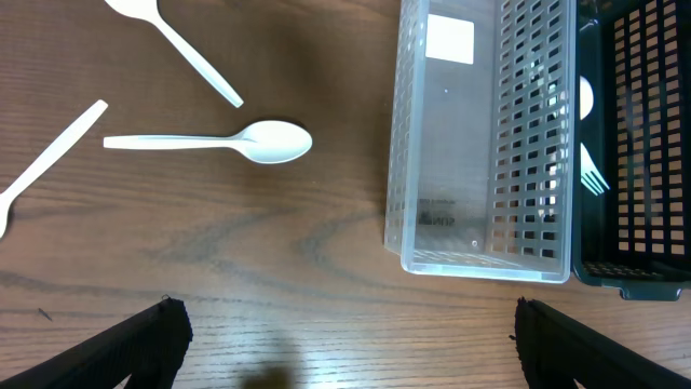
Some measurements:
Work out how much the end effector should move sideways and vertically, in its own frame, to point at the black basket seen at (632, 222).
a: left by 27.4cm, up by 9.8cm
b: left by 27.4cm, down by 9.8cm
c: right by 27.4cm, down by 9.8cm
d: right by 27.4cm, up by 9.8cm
c: right by 27.4cm, down by 9.8cm
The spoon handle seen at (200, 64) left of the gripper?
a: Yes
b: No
a: Yes
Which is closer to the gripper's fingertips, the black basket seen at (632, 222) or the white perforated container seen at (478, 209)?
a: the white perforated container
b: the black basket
a: the white perforated container
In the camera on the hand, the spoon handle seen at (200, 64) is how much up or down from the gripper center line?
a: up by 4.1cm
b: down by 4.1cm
a: up by 4.1cm
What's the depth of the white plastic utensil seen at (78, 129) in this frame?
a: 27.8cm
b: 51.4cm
a: 27.8cm
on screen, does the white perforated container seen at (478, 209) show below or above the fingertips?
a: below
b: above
b: above
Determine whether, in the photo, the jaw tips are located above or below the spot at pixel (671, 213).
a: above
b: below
b: below
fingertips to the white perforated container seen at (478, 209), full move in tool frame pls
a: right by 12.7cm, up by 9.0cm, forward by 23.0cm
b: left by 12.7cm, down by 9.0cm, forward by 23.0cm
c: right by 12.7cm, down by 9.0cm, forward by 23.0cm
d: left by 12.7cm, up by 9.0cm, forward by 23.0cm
c: right by 12.7cm, down by 9.0cm, forward by 23.0cm
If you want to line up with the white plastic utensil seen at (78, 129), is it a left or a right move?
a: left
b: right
a: left
